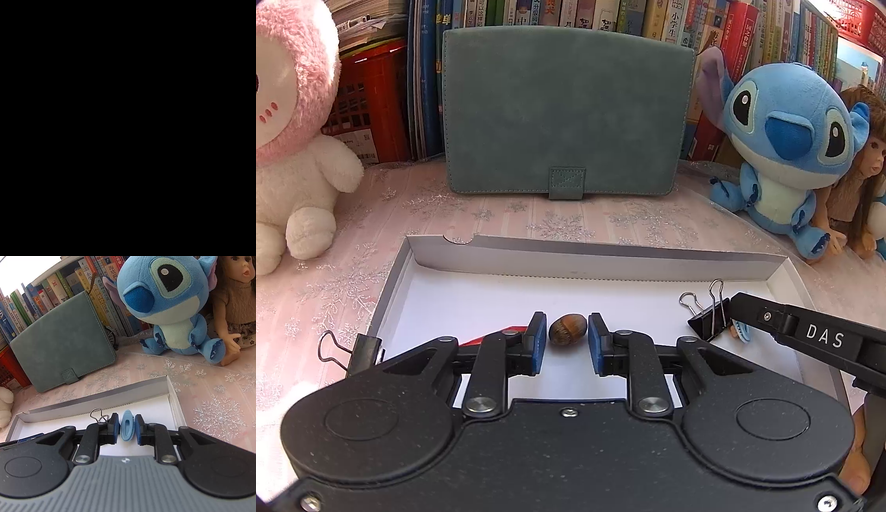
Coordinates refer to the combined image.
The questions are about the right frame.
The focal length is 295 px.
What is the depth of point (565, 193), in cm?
26.6
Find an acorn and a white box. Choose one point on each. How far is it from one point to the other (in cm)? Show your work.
Acorn: at (567, 329), depth ~ 16.3 cm
White box: at (500, 256), depth ~ 18.9 cm
Offset in the image plane ~ 6.0 cm
Depth offset = 18.9 - 16.3 = 2.6 cm
Total distance = sqrt(offset in the image plane**2 + depth offset**2) = sqrt(6.0**2 + 2.6**2) = 6.5 cm
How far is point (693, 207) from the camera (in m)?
0.29
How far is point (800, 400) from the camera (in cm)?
4.8
